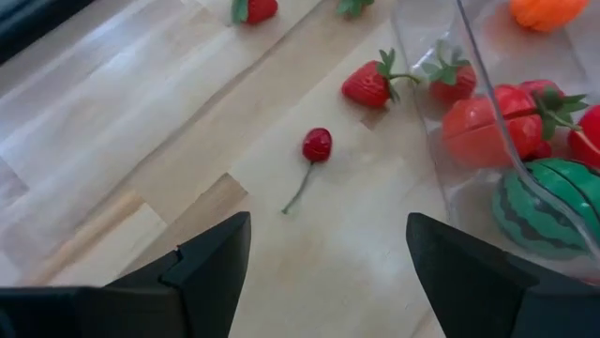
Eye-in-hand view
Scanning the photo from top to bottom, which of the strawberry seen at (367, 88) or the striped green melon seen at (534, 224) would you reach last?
The striped green melon.
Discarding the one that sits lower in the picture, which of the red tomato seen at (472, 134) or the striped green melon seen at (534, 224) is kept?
The red tomato.
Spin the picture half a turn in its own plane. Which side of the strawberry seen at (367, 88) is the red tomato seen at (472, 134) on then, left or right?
Left.
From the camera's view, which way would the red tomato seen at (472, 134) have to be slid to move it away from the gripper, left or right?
Right.
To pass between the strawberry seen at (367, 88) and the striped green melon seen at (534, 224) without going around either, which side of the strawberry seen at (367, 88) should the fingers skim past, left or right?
Right.
